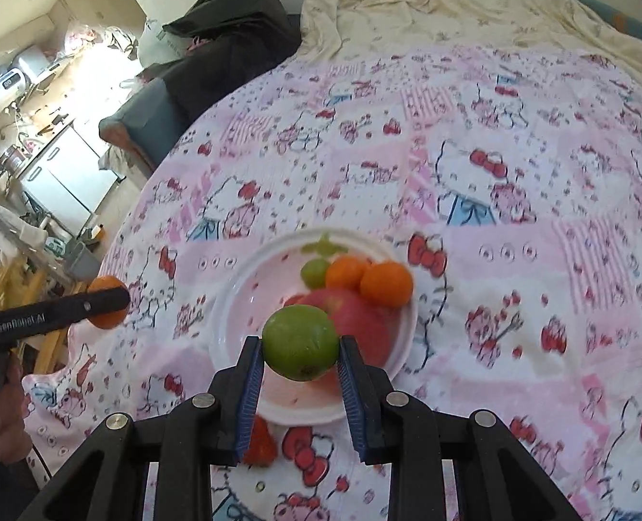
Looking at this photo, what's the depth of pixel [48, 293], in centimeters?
142.5
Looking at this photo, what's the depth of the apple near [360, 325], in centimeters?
20.2
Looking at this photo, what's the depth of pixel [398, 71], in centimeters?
52.5
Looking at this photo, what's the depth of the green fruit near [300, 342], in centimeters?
11.3
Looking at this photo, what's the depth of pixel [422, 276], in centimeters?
25.8
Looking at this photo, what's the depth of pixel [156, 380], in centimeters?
26.6
